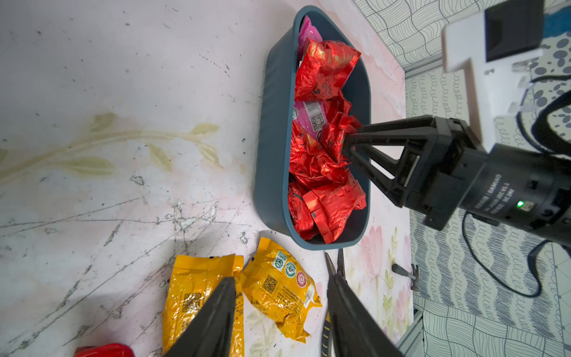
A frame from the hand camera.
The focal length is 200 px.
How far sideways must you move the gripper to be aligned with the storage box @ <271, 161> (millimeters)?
Left: 10 mm.
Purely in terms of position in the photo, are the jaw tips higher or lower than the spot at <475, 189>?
Lower.
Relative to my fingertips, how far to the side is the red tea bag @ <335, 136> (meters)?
Right: 0.057 m.
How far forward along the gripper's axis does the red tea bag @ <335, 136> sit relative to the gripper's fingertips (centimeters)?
14.5 cm.
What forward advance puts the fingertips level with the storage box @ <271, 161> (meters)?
0.119 m.
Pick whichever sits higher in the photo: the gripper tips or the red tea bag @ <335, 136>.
The red tea bag @ <335, 136>.
